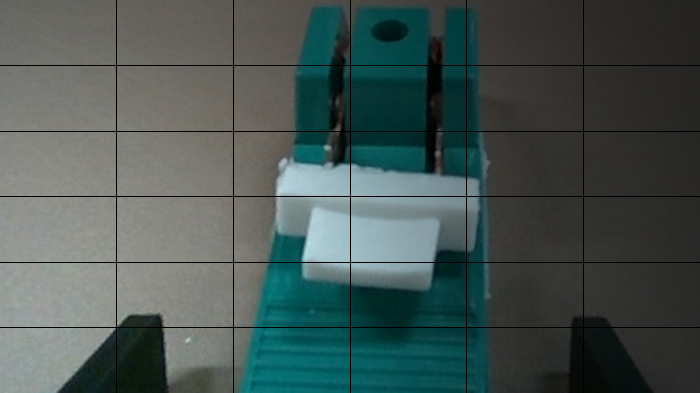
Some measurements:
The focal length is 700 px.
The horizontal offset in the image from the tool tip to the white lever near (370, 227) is 3mm right.
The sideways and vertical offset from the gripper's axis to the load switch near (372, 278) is 3mm right and 35mm up.
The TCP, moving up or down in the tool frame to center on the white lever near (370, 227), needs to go 41mm up.
